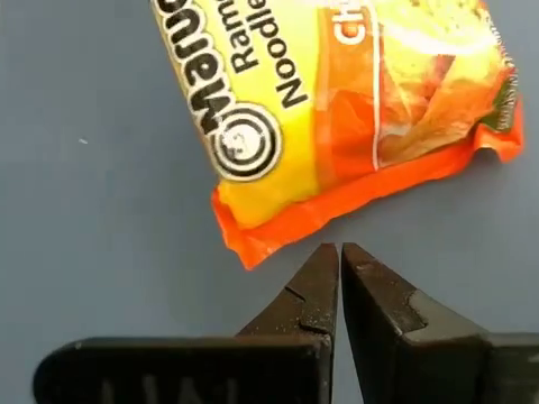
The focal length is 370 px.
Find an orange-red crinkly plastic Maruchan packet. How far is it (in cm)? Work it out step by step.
Location: (350, 93)
Opposite edges: (200, 134), (501, 42)
Apparent size = √((501 - 200)² + (134 - 42)²) = 315 px
True size ≈ 10.1 cm
Depth = focal length · true size / apparent size = 370 · 10.1 / 315 = 11.9 cm
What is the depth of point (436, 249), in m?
0.137
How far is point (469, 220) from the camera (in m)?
0.136
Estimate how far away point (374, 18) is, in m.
0.113
